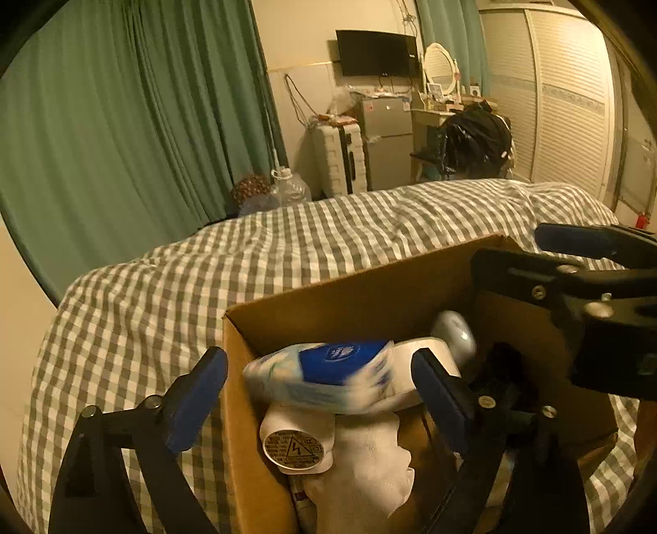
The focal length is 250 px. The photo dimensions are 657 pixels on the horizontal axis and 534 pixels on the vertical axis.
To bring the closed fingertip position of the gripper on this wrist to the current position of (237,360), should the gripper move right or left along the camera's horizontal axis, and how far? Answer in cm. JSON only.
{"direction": "left", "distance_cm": 4.9}

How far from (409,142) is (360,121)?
1.389 feet

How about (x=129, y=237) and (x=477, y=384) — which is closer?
(x=477, y=384)

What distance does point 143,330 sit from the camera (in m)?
0.192

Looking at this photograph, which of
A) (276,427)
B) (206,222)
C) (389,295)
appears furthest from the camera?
(206,222)

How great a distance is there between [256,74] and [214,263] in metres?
2.061

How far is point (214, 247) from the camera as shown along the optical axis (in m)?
0.328

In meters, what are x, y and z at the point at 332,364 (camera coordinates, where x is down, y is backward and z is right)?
(0.042, -0.122, 0.007)

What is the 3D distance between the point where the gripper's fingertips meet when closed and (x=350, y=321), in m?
0.054

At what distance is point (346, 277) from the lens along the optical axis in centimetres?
15.1

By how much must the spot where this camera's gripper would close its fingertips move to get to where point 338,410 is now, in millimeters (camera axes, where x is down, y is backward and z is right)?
(32, 13, 10)

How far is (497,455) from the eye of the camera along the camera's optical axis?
0.043m

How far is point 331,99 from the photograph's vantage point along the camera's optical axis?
1653mm

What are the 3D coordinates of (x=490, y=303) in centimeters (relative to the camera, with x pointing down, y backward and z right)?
(2.1, -19.3, 15.8)

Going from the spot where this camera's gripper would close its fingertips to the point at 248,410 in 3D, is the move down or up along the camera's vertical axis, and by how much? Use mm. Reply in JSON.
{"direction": "down", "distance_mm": 43}

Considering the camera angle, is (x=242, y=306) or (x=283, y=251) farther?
(x=283, y=251)

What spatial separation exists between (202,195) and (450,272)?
219.7cm

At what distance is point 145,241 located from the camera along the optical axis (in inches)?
42.42

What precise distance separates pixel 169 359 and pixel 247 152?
2.150 metres

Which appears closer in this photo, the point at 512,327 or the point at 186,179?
the point at 512,327

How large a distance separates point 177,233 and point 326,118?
53.84 inches

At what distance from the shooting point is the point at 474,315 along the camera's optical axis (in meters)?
0.220

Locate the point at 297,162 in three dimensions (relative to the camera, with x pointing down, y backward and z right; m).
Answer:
(-0.994, -1.962, -0.180)

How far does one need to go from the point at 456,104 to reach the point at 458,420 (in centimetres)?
247.4

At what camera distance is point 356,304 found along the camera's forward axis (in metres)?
0.168

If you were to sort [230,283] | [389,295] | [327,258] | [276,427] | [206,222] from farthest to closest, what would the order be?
1. [206,222]
2. [327,258]
3. [230,283]
4. [389,295]
5. [276,427]

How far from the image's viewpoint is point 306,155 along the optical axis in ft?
6.345
